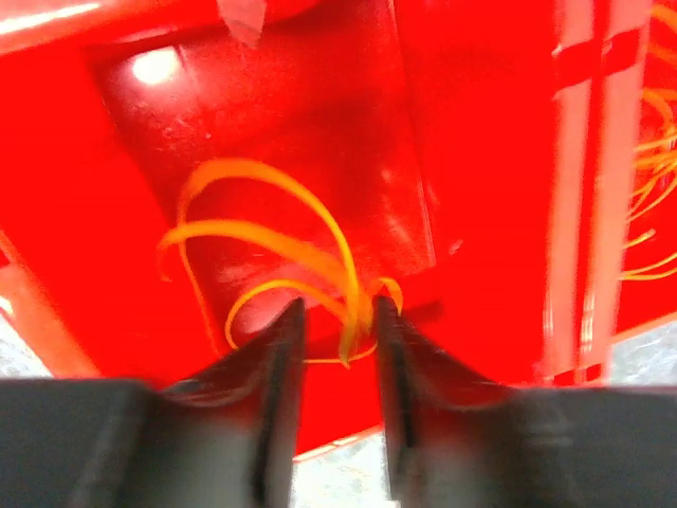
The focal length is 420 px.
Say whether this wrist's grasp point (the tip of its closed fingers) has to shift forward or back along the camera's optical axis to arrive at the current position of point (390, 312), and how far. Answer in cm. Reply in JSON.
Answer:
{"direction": "back", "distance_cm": 2.3}

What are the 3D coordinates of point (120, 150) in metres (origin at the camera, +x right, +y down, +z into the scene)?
(-0.073, -0.034, 0.134)

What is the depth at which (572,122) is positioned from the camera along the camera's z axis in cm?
9.1

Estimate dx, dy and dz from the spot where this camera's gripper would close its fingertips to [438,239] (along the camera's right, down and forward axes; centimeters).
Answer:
(4.2, -2.6, 2.9)

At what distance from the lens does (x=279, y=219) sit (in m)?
0.16

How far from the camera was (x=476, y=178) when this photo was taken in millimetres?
130

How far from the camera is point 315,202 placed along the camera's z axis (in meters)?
0.16

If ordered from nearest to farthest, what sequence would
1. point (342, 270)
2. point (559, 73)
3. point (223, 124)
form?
1. point (559, 73)
2. point (223, 124)
3. point (342, 270)

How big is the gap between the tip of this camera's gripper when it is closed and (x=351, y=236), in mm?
36

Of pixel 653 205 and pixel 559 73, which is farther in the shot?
pixel 653 205

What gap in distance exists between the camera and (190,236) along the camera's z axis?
0.15 meters

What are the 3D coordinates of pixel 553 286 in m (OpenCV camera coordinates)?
(0.058, 0.009, 0.115)

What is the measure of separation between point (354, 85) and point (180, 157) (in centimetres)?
6.5

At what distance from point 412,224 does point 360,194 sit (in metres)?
0.03

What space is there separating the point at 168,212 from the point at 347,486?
19.7 cm

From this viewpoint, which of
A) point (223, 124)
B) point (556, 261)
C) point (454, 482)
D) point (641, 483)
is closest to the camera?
point (641, 483)

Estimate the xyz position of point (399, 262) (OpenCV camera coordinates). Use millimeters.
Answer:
(24, 4, 186)

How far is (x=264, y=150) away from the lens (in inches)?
5.81

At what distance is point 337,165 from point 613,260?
0.311 ft

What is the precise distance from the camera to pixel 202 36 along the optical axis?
129 mm

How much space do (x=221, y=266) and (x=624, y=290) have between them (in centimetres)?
17.7

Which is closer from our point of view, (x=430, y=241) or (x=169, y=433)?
(x=169, y=433)

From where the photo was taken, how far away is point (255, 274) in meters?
0.17

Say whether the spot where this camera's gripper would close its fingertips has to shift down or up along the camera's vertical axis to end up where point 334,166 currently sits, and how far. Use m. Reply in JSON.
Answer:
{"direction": "up", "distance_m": 0.053}

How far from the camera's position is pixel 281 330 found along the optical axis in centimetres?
11.8

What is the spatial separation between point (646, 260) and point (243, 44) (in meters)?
0.20

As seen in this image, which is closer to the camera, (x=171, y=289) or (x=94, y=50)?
(x=94, y=50)
